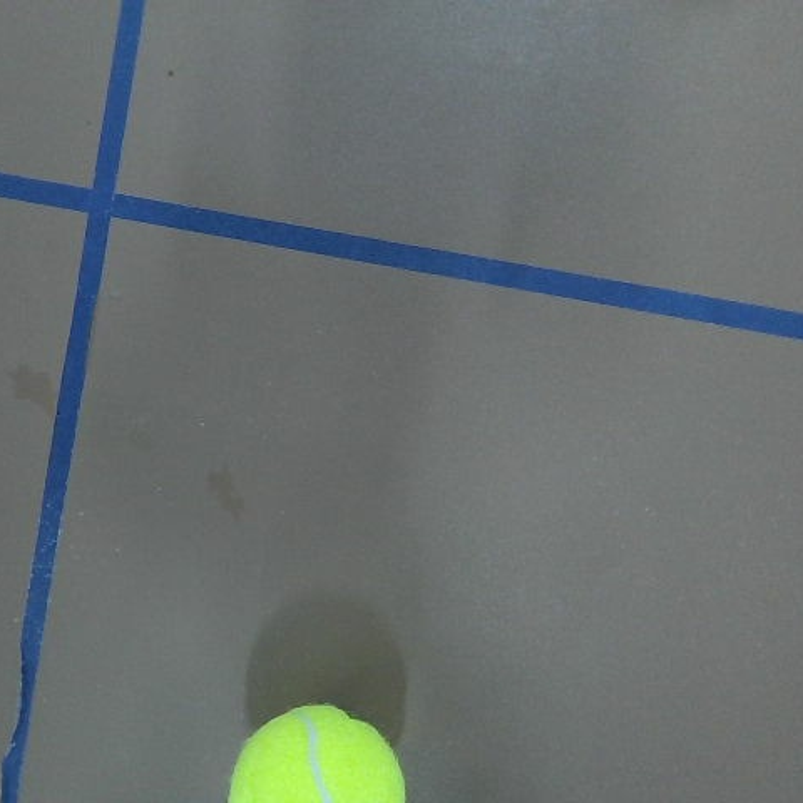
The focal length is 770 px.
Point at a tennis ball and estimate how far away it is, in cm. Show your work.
Pixel: (317, 756)
Edges: (240, 753), (395, 753)
Size in pixels = 395 - 240 = 155 px
Actual size ~ 6.2 cm
Distance from the camera = focal length * actual size / size in pixels = 770 * 6.2 / 155 = 30.8 cm
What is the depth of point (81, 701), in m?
0.354
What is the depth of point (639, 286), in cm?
31.1
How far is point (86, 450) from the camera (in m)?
0.342
